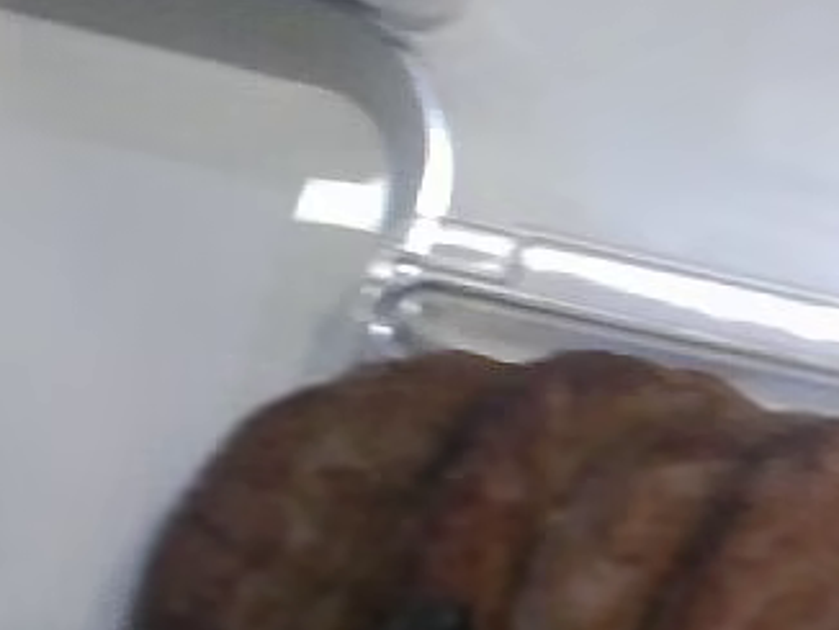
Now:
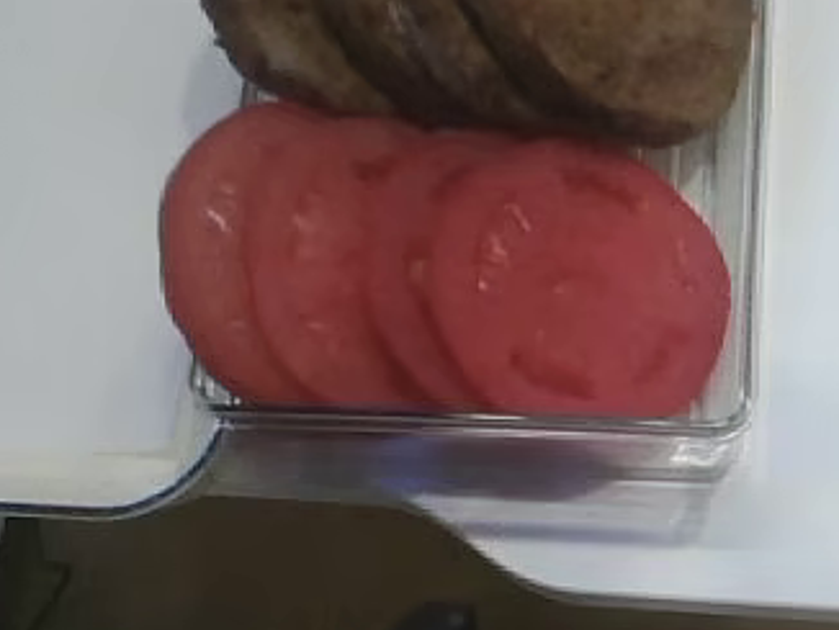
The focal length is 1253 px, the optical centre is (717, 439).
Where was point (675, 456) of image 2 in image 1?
out of view
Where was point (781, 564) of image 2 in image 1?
out of view
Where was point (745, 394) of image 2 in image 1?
out of view
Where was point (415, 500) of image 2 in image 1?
out of view
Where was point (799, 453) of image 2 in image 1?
out of view
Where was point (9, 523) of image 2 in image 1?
out of view
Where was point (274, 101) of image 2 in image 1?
out of view
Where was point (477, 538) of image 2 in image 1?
out of view
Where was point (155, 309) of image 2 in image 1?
out of view
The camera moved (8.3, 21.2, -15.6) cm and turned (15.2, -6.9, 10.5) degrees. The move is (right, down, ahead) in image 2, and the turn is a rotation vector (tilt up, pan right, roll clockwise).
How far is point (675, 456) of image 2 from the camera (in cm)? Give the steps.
Match in image 1: out of view, so can't triangulate
Depth by eye: about 33.3 cm
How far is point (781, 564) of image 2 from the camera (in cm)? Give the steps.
Match in image 1: out of view, so can't triangulate
Depth by eye: about 32.7 cm
